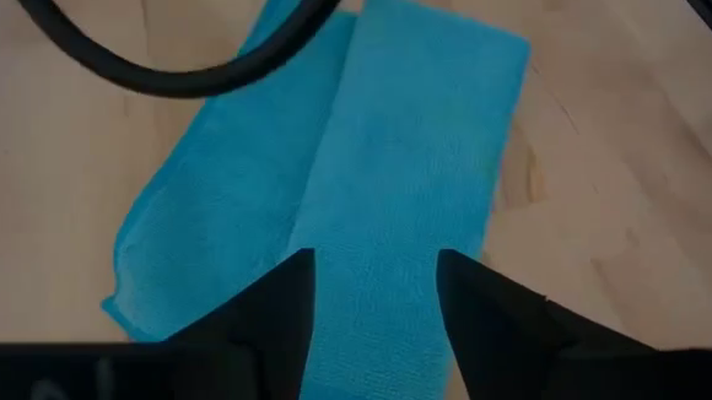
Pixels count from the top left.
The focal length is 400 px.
Now determine: the surface at <543, 398> or the surface at <460, 34>, which is farther from the camera?

The surface at <460, 34>

The surface at <469, 27> nearer to the lens than the surface at <117, 339>? (yes/no)

No

What is the depth value of the surface at <642, 114> (centimetres)?

21.7cm

How far apart are the surface at <543, 398> and the surface at <642, 114> in real space, point to point (centimetres)?

21.5cm

